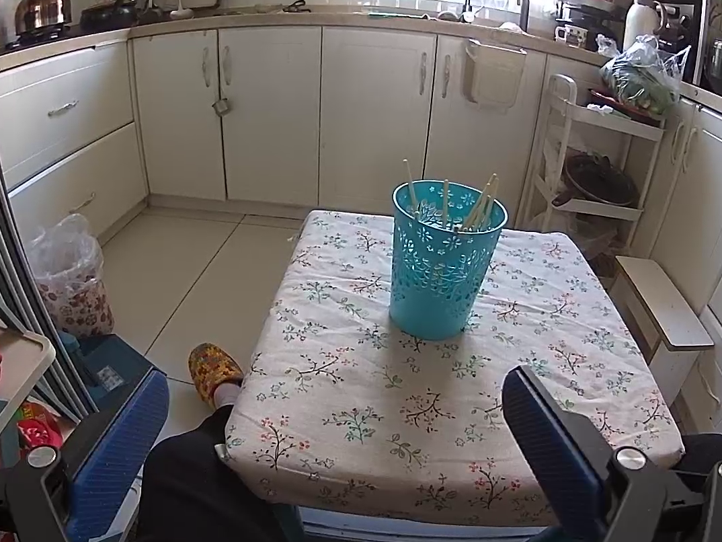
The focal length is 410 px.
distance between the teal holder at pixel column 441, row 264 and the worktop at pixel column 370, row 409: 0.164 m
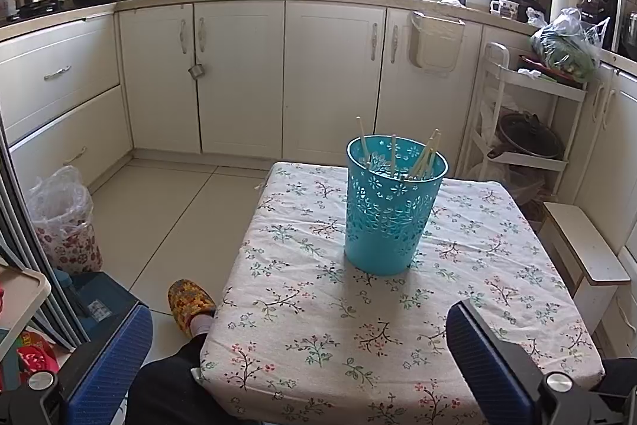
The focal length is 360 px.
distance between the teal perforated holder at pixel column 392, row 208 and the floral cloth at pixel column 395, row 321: 0.138 m
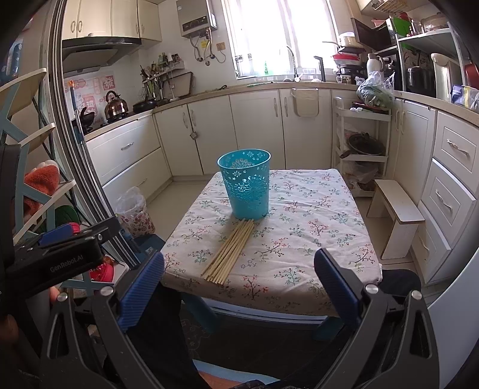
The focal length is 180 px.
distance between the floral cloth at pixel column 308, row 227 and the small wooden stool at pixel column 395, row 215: 0.559 m
